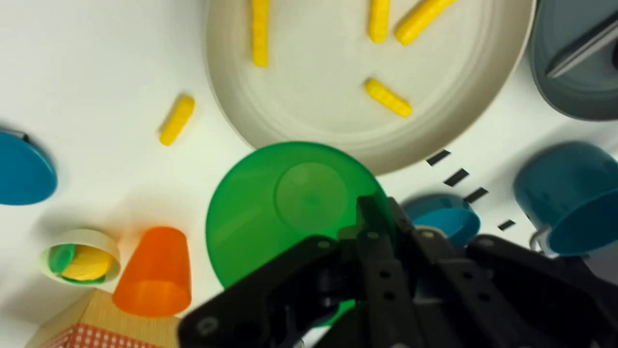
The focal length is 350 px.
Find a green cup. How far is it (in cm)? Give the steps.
Location: (260, 208)
Endpoints: (205, 234), (362, 165)
Span in pixels = √((362 − 205)² + (234 − 165)²) = 171 px
Actual span ≈ 8.3 cm
Distance from the camera = focal length × actual span ÷ span in pixels = 350 × 8.3 ÷ 171 = 17.0 cm
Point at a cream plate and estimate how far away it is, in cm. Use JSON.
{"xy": [314, 96], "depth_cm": 32.4}
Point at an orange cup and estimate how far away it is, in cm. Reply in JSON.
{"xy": [154, 271], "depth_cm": 36.9}
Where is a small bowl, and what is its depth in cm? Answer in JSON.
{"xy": [79, 256], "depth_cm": 38.6}
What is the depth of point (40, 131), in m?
0.314
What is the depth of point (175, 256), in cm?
39.5
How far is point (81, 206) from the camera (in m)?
0.382
